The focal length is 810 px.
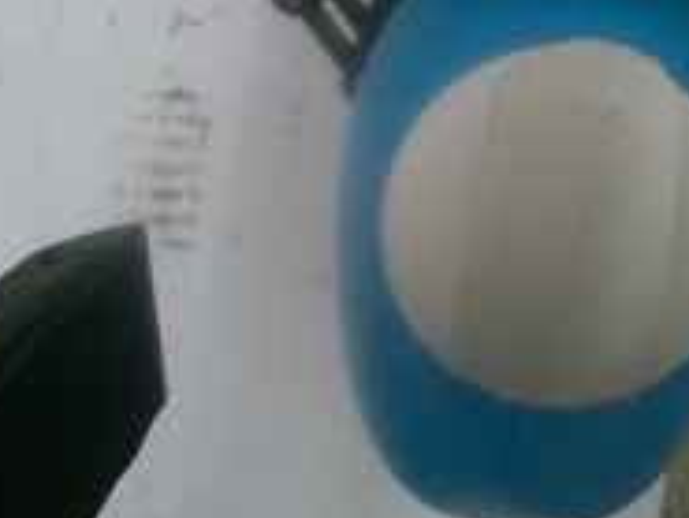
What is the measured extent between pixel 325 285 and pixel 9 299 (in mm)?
281

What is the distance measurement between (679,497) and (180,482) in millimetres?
308

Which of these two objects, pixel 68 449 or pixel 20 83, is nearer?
pixel 68 449

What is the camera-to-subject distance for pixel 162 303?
0.377 meters

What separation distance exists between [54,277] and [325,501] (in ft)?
0.998

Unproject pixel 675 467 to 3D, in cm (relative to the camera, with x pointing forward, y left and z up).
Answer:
(48.9, -20.6, -13.0)

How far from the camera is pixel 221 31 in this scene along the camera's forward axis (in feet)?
1.191

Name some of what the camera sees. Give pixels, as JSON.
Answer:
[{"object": "cap", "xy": [560, 236]}, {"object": "bottle", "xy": [541, 460]}]

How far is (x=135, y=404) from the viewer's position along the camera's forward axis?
96 millimetres

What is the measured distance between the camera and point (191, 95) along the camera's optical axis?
1.204 feet

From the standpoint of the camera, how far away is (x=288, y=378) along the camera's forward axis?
0.370 metres

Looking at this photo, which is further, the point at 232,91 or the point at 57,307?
the point at 232,91

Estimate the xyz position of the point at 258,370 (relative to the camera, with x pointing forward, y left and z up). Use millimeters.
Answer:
(372, 37, -49)

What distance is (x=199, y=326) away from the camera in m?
0.375

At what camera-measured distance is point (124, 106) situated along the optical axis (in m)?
0.372

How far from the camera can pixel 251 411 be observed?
14.73 inches

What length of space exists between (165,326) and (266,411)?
0.195ft
